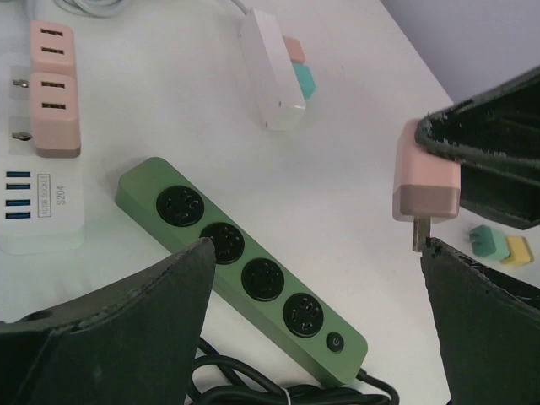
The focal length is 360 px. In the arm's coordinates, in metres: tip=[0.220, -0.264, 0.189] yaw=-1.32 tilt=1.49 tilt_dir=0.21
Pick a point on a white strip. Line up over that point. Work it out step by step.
White strip: pixel (36, 198)
Going straight down, the gripper lands at: (203, 342)
Offset right in the picture ≈ -0.133 m
Offset up in the picture ≈ 0.070 m
Picture right, in the arm's axes = (cos(yaw), sin(yaw)) = (cos(-1.32), sin(-1.32)) = (0.248, -0.969)
Picture up, in the arm's axes = (-sin(yaw), cos(yaw)) = (0.969, 0.248)
Move = offset right · picture right + offset up · picture up = -0.133 · (0.248, -0.969) + 0.070 · (0.969, 0.248) = (0.035, 0.146) m
Target = tip + move = (0.220, -0.264) + (0.035, 0.146) = (0.255, -0.118) m
Distance to move = √(0.035² + 0.146²) = 0.150 m
Already lined up (within 0.02 m)? 0.150 ≥ 0.02, so no
